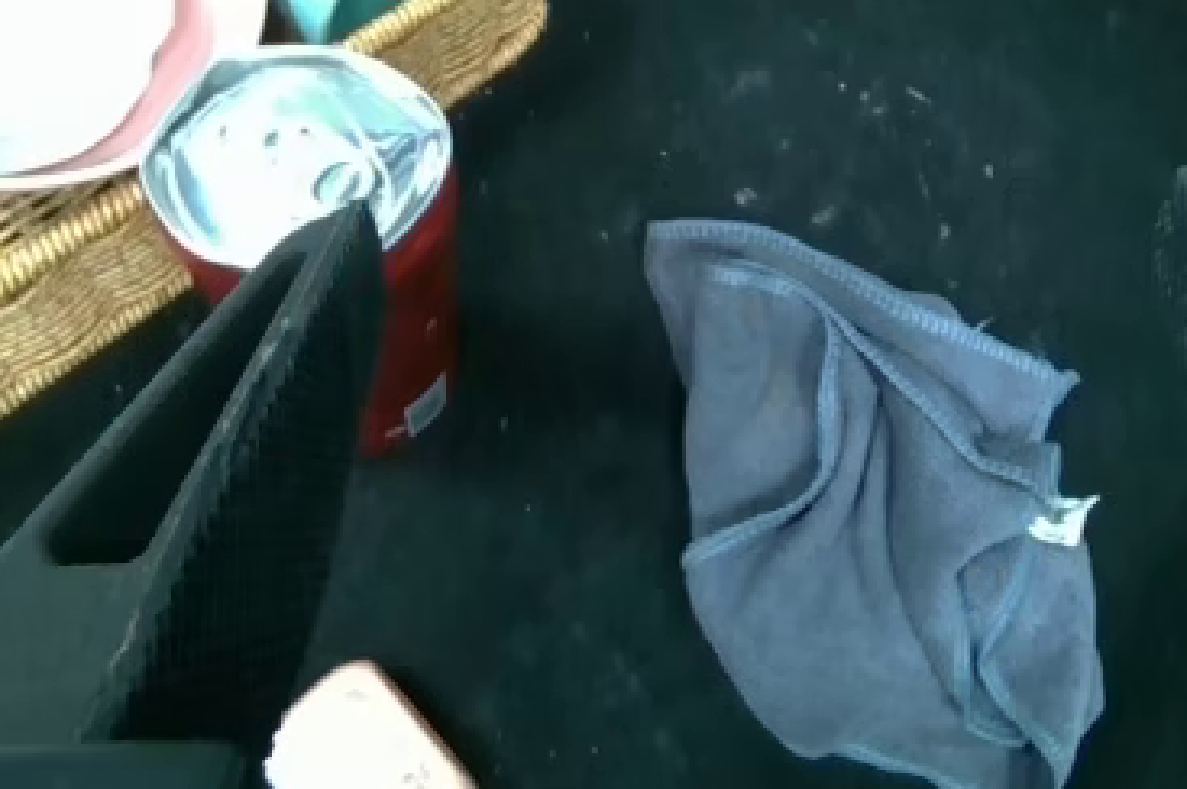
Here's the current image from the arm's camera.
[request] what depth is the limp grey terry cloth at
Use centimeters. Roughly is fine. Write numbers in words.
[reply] Thirty-one centimetres
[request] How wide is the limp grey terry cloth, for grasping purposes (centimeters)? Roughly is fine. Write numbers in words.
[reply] Eleven centimetres
